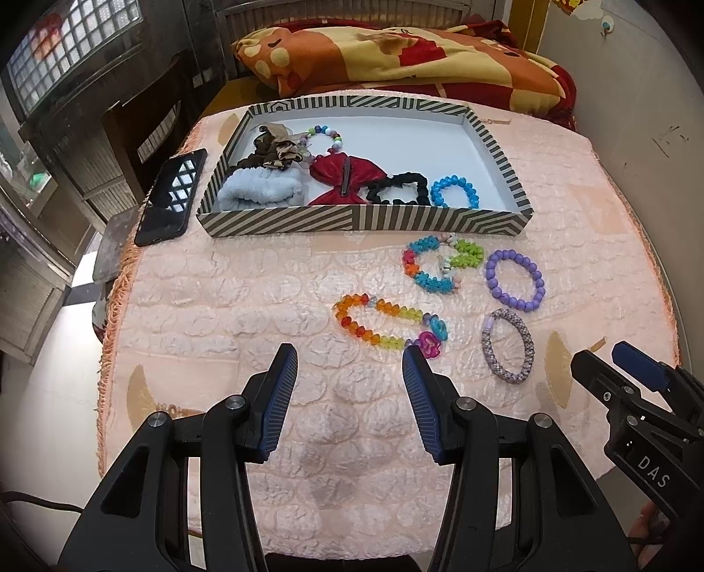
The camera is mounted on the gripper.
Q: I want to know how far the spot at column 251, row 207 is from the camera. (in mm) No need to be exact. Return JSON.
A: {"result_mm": 234}
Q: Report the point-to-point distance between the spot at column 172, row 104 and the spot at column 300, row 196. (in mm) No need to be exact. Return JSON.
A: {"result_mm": 480}
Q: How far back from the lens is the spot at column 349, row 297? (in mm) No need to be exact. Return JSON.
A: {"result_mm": 213}
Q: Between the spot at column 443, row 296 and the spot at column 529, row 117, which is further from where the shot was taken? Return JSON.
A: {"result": "spot at column 529, row 117"}
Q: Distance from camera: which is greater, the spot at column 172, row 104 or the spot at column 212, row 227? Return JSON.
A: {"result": "spot at column 172, row 104"}
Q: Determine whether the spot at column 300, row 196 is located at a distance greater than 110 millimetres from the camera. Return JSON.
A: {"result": true}
